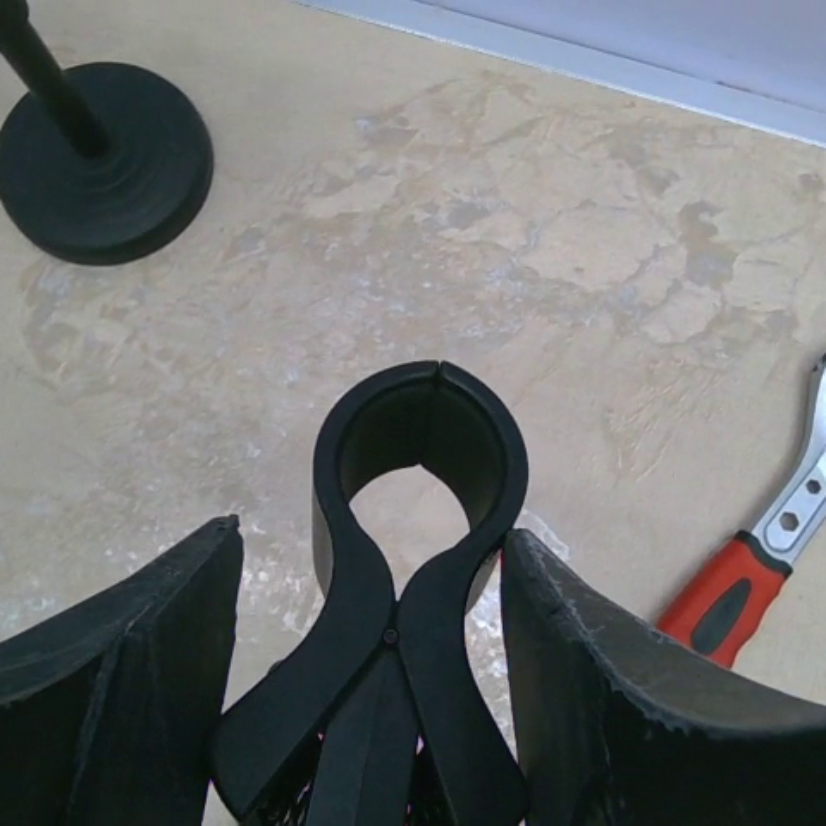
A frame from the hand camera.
Measured from the fingertips, the round-based stand at [98, 207] is 11.5 inches away.
